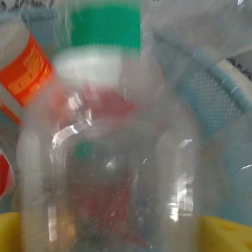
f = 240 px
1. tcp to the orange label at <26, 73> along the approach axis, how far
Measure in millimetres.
Estimated 104 millimetres.
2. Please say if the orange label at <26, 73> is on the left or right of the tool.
Pretty sure it's left.
